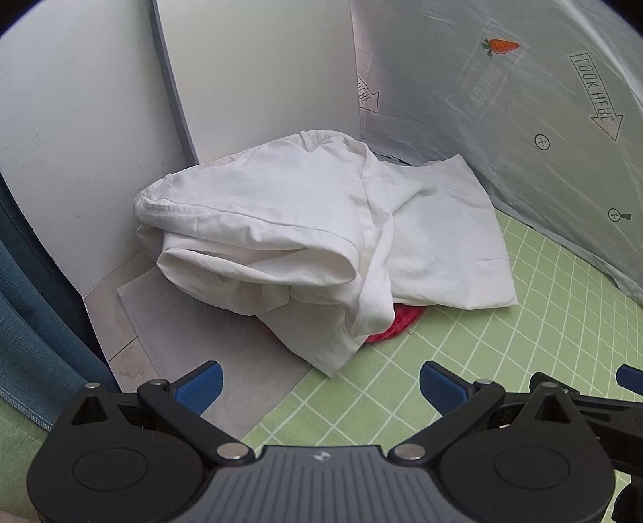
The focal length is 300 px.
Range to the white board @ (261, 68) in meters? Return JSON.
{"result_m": 0.356}
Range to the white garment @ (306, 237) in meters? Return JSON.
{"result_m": 0.226}
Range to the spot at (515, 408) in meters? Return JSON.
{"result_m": 0.078}
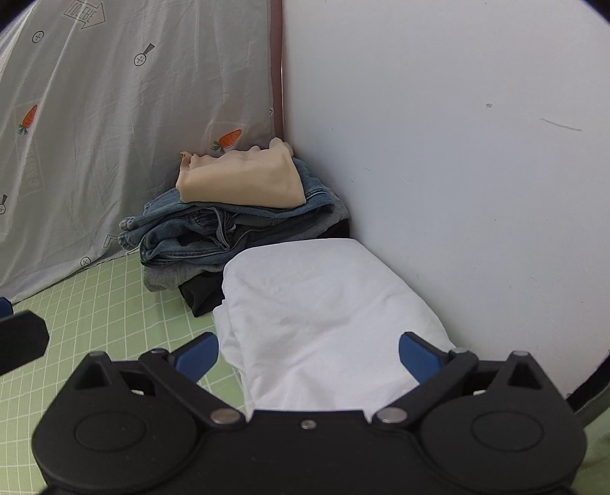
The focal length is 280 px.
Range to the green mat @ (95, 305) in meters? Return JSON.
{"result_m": 0.422}
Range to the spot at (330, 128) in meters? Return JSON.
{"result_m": 0.420}
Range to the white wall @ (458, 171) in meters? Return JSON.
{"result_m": 0.247}
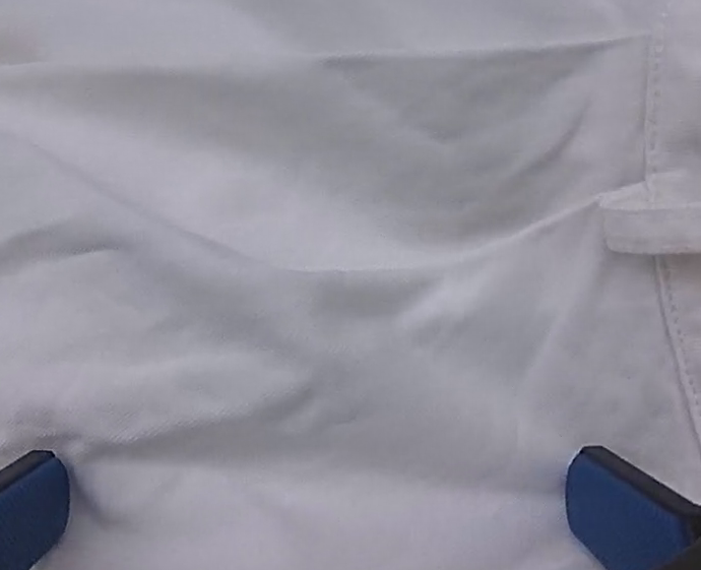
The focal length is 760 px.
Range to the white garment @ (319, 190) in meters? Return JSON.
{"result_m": 0.142}
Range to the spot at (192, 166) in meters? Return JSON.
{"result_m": 0.149}
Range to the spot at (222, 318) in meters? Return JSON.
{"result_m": 0.139}
